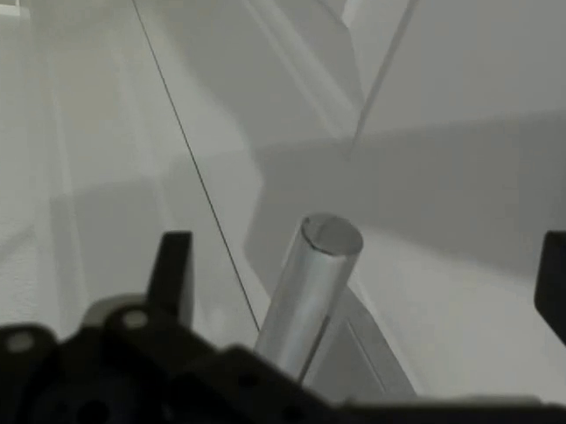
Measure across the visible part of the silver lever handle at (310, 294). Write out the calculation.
Actual size ≈ 1.8 cm
Endpoints: (278, 281), (333, 304)
Apparent size = √((333 − 278)² + (304 − 281)²) = 60 px
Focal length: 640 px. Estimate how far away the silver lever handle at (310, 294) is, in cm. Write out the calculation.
Distance from the camera = focal length × actual size / apparent size = 640 × 1.8 / 60 = 19.2 cm
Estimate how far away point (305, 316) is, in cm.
19.6
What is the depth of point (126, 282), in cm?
37.0
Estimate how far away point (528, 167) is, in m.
0.199
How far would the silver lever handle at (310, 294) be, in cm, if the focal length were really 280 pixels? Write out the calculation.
Distance from the camera = focal length × actual size / apparent size = 280 × 1.8 / 60 = 8.4 cm
